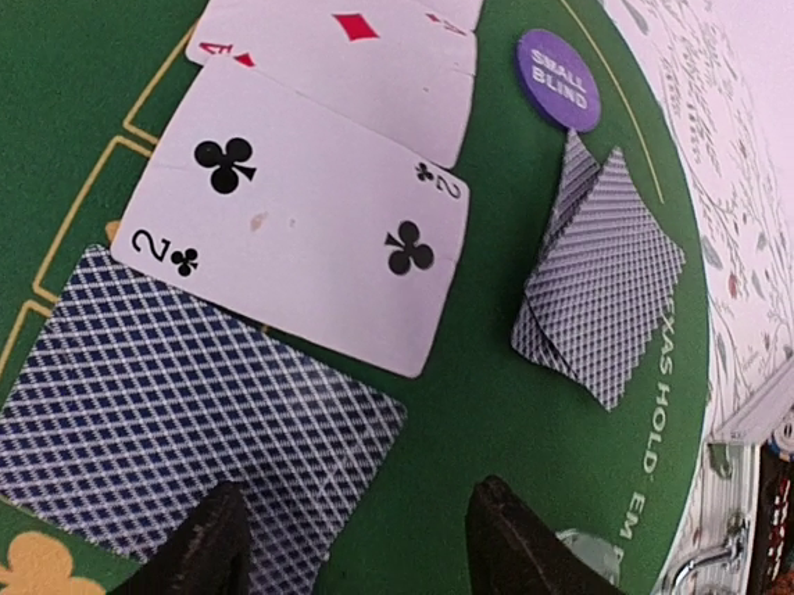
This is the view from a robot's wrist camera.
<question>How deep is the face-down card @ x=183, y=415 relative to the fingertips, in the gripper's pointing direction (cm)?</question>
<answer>~1.3 centimeters</answer>
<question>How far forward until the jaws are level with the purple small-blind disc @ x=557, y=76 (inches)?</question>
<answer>~4.7 inches</answer>
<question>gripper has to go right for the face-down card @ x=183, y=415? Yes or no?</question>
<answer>No</answer>
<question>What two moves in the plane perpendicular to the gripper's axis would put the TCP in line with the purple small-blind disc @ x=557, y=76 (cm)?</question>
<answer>Right by 8.1 centimeters, up by 8.2 centimeters</answer>
